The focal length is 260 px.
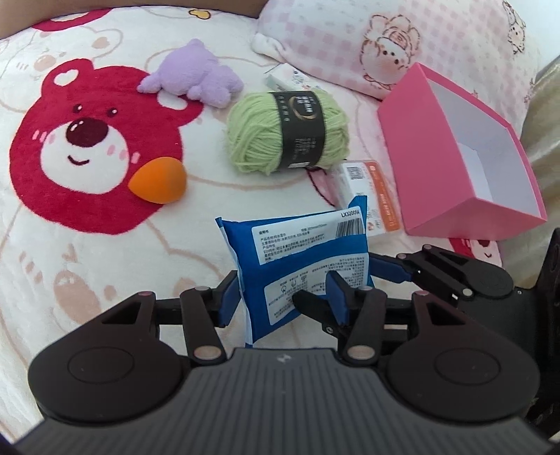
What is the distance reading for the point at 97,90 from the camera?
0.223 metres

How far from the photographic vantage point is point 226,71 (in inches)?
10.24

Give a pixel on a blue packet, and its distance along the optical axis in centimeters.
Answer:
(301,266), 16.3 centimeters

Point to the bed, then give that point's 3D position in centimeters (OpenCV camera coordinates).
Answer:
(88, 259), at (-15.9, 3.5, 16.7)

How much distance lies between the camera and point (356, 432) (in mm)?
35

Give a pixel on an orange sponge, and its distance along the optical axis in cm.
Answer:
[158,180], 19.3 cm

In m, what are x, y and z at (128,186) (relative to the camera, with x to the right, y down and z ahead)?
(-0.134, -0.026, 0.197)

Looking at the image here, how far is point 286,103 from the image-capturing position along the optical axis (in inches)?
8.49

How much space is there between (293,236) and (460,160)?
0.192 metres

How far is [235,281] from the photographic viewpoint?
127 mm

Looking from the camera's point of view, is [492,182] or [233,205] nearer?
[233,205]

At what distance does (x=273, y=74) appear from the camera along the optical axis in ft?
0.961

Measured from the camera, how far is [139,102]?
0.238m

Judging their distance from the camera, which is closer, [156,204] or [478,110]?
[156,204]

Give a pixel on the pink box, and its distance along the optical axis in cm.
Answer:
(455, 154), 21.9 cm

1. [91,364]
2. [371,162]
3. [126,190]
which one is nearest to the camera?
[91,364]

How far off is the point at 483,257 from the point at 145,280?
45.8cm

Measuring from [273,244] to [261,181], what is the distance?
11.9 cm

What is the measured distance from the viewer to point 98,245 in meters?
0.176

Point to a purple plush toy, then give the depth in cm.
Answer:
[191, 77], 24.2 cm

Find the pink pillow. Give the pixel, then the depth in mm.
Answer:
[403, 46], 312 mm

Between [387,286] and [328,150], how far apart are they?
149mm

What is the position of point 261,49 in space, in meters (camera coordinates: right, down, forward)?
(-0.031, -0.236, 0.316)
